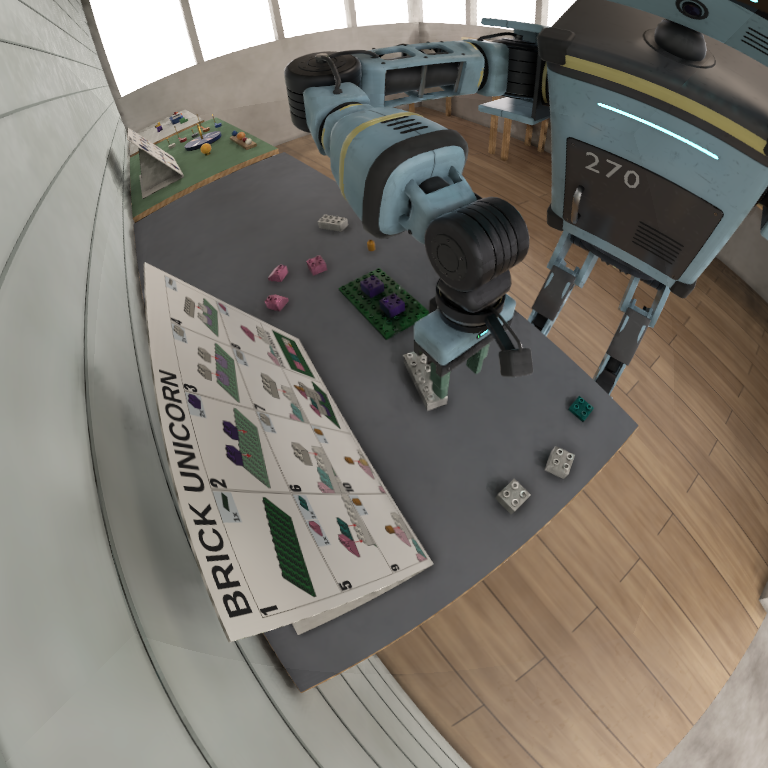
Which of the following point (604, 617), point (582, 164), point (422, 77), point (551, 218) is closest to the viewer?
point (422, 77)

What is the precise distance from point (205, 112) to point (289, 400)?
3.544m

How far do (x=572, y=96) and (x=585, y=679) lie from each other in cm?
145.3

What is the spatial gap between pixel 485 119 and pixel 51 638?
427.4cm

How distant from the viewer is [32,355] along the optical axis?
236 millimetres

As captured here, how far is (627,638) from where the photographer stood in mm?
832

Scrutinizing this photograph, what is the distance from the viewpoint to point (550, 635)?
893mm

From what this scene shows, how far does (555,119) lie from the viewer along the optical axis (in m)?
0.409

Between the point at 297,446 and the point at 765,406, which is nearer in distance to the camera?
the point at 297,446

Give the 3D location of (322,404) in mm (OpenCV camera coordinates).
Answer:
(-86, 29, 510)

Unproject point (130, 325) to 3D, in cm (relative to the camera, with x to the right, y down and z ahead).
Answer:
(-50.0, -11.5, 60.4)

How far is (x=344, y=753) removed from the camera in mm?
298

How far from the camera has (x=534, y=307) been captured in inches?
33.45

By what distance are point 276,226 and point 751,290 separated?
3060 millimetres

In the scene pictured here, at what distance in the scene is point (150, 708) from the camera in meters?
0.141

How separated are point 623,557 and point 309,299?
1271 mm

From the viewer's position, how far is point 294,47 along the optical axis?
2386 millimetres

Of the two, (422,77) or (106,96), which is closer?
(422,77)

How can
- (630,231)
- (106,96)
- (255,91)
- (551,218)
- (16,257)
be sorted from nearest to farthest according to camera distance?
(16,257), (630,231), (551,218), (106,96), (255,91)

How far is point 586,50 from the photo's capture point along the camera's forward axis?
0.260m

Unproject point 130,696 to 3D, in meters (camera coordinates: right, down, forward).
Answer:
(-0.162, 0.200, 0.135)

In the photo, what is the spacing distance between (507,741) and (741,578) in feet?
3.624

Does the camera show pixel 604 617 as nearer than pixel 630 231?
No
